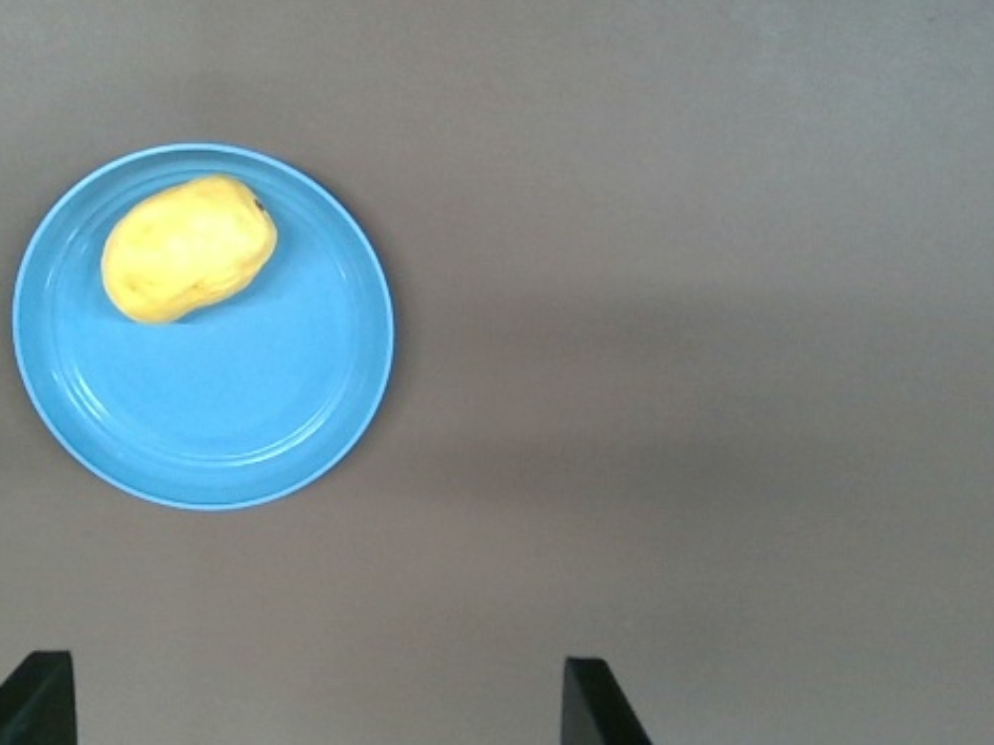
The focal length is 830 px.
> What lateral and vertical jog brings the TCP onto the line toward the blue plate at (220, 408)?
0.076 metres left, 0.003 metres up
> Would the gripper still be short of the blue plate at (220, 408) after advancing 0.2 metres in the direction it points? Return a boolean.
true
